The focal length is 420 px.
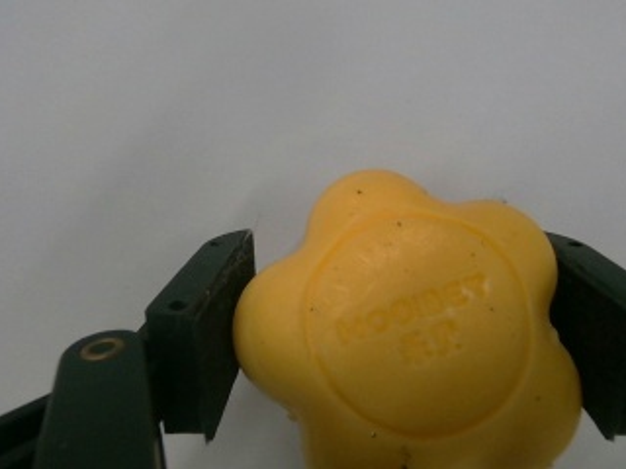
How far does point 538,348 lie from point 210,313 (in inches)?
2.17

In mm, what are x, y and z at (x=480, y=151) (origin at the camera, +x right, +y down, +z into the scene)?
(52, -26, 127)

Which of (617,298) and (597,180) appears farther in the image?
(597,180)

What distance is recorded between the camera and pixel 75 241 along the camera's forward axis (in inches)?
5.19

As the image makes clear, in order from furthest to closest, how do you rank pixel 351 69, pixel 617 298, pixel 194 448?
pixel 351 69 > pixel 194 448 > pixel 617 298

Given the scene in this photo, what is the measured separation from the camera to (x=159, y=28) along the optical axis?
145 millimetres

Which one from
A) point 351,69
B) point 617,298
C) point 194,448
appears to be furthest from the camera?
point 351,69

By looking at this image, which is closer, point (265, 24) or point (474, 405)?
point (474, 405)

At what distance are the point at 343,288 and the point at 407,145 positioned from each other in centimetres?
7.5

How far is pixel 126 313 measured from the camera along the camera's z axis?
0.413 feet

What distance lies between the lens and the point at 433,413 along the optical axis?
0.07 metres

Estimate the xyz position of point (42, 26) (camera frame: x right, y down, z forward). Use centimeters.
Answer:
(-9.2, -7.1, 14.9)

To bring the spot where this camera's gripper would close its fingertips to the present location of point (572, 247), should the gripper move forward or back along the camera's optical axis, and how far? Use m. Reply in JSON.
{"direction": "back", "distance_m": 0.031}

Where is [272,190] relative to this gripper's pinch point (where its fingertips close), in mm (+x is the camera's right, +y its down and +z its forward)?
(-31, -20, 18)

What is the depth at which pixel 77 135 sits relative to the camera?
0.14 metres

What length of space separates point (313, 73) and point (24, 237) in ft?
0.34

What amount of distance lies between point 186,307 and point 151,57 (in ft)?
0.35

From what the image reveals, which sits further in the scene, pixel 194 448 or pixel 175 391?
pixel 194 448

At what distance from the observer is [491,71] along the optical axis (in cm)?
13.2

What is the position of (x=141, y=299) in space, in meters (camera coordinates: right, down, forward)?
(-0.049, 0.019, 0.126)

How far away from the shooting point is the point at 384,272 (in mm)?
68

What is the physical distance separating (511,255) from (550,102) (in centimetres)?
8.4

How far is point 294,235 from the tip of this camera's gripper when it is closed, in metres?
0.03

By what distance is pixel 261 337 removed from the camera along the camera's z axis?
0.07 meters

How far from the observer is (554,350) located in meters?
0.07

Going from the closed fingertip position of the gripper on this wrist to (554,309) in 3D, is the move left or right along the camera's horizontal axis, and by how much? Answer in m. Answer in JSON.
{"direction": "right", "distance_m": 0.029}

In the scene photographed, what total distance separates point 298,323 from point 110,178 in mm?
95
